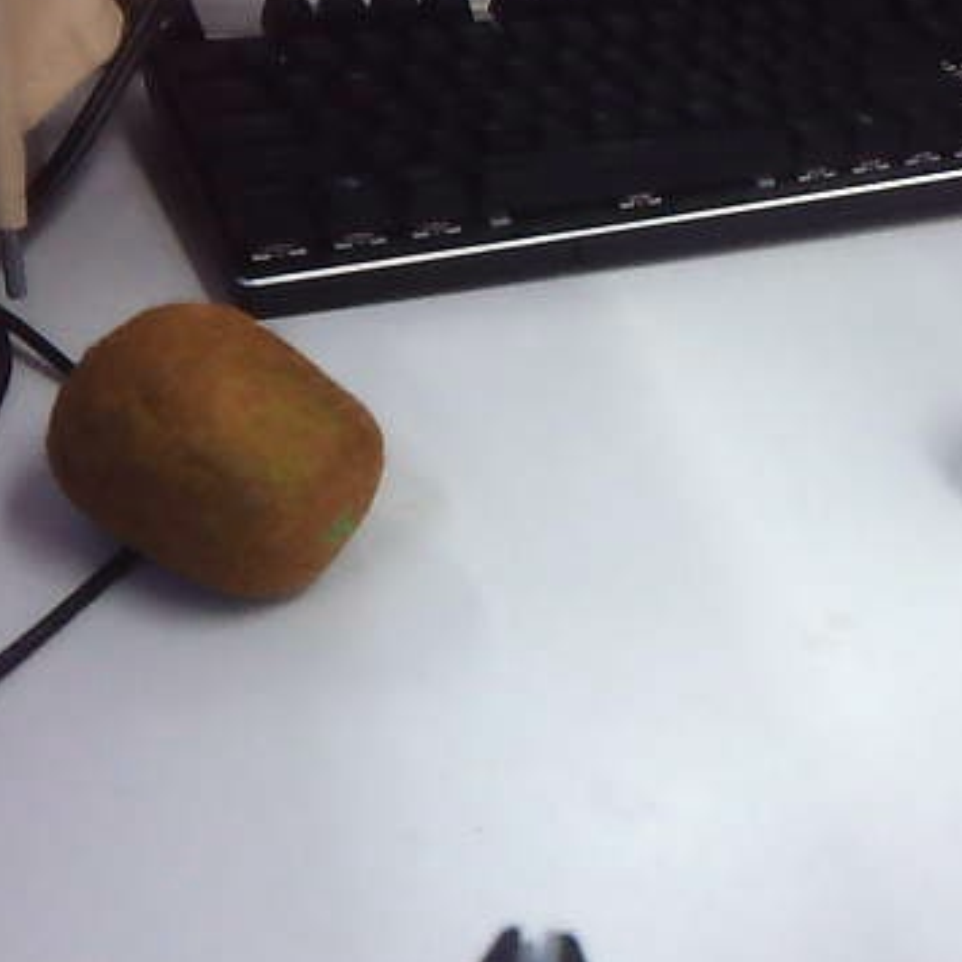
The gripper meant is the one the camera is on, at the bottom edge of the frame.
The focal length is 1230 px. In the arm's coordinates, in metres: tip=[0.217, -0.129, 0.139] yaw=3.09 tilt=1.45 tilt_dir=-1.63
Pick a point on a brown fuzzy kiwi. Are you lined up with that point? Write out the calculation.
Brown fuzzy kiwi: pixel (218, 451)
Where the gripper would land if it went straight down: below the image
Error right in the image ≈ -0.075 m
Error up in the image ≈ 0.149 m
Image right, in the arm's axes = (cos(yaw), sin(yaw)) = (cos(3.09), sin(3.09)) = (-0.999, 0.052)
Image up, in the arm's axes = (-sin(yaw), cos(yaw)) = (-0.052, -0.999)
Move = error right * image right + error up * image up = -0.075 * (-0.999, 0.052) + 0.149 * (-0.052, -0.999) = (0.067, -0.153) m
New position = tip + move = (0.217, -0.129) + (0.067, -0.153) = (0.284, -0.282) m
Distance to move = sqrt(0.067^2 + (-0.153)^2) = 0.167 m
Lined up (within 0.02 m)? 0.167 >= 0.02, so no
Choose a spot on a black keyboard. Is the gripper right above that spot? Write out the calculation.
Black keyboard: pixel (662, 101)
Where the gripper would land if it went straight down: below the image
Error right in the image ≈ 0.014 m
Error up in the image ≈ 0.357 m
Image right, in the arm's axes = (cos(yaw), sin(yaw)) = (cos(3.09), sin(3.09)) = (-0.999, 0.052)
Image up, in the arm's axes = (-sin(yaw), cos(yaw)) = (-0.052, -0.999)
Move = error right * image right + error up * image up = 0.014 * (-0.999, 0.052) + 0.357 * (-0.052, -0.999) = (-0.033, -0.356) m
New position = tip + move = (0.217, -0.129) + (-0.033, -0.356) = (0.184, -0.485) m
Distance to move = sqrt((-0.033)^2 + (-0.356)^2) = 0.358 m
Lined up (within 0.02 m)? 0.358 >= 0.02, so no
